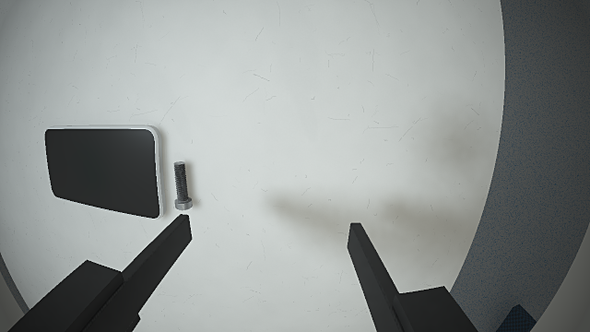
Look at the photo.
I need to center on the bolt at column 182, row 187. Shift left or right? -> left
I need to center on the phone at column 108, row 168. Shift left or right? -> left
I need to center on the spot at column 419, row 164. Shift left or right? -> right
